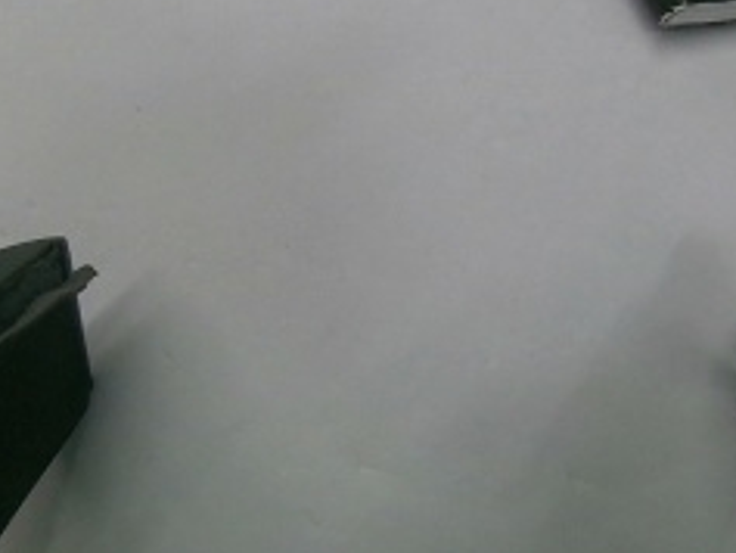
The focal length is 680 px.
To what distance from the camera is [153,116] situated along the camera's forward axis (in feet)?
0.383

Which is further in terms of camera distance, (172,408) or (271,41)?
(271,41)

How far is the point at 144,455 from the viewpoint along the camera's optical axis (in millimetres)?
98

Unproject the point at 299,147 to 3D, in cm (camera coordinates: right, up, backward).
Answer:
(-1.2, 2.2, -11.5)

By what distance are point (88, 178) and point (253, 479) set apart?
0.057m

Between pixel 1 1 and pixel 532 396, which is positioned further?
pixel 1 1

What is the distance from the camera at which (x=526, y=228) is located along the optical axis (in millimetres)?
110

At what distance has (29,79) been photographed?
120mm

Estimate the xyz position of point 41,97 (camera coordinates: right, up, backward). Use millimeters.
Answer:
(-57, 31, -118)

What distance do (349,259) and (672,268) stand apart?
52 mm

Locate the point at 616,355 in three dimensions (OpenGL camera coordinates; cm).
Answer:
(3.8, -1.2, -10.3)

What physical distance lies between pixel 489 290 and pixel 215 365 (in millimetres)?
44

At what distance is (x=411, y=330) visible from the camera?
0.340ft

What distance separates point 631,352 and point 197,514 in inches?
2.70

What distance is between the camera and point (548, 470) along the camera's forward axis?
0.318 ft

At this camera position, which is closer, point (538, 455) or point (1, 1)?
point (538, 455)

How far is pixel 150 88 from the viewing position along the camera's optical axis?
0.119m

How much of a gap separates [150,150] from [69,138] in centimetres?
1.4

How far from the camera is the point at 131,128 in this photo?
0.116m

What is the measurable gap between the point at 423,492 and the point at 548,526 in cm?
1.8

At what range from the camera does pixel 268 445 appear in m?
0.098
